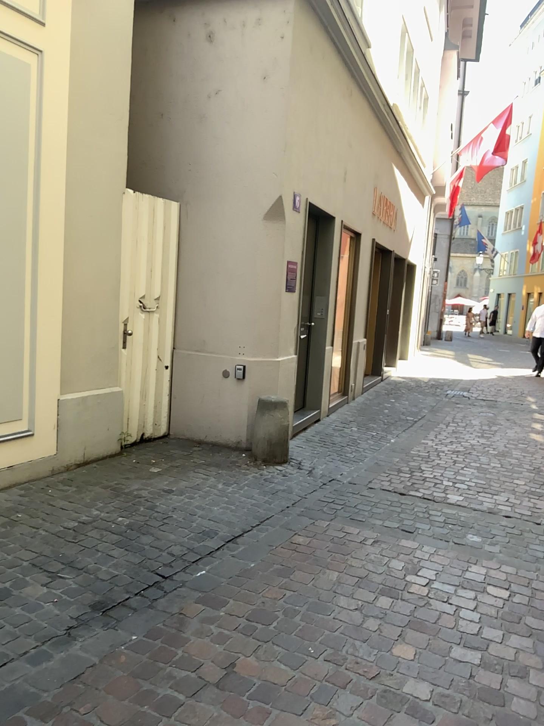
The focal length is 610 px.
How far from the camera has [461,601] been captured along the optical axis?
2.94 m

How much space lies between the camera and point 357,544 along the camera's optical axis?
3.56 metres

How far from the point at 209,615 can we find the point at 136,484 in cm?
179

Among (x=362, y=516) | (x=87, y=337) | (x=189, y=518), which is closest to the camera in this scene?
(x=189, y=518)

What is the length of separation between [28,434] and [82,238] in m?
1.46

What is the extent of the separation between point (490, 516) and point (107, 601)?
2.68 m

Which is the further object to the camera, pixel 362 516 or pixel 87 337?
pixel 87 337

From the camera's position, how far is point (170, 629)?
2.52 m

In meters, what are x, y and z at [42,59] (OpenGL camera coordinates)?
(-1.49, 1.95, -3.92)

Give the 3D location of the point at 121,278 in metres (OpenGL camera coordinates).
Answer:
(-1.24, 0.68, -4.95)

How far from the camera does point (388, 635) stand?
8.48 feet

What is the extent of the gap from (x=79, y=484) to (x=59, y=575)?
4.24ft

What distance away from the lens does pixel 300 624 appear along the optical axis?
262 centimetres

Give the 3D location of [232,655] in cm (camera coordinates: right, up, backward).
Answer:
(-16, -115, -237)

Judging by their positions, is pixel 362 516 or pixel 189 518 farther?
pixel 362 516

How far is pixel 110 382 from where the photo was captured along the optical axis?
16.1 ft

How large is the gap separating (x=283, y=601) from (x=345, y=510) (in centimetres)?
141

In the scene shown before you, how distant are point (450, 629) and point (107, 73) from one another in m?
4.31

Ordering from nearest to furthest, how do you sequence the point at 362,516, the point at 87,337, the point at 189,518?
the point at 189,518
the point at 362,516
the point at 87,337

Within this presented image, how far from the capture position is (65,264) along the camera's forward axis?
434cm

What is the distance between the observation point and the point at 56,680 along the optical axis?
2166 millimetres

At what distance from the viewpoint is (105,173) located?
4617 millimetres
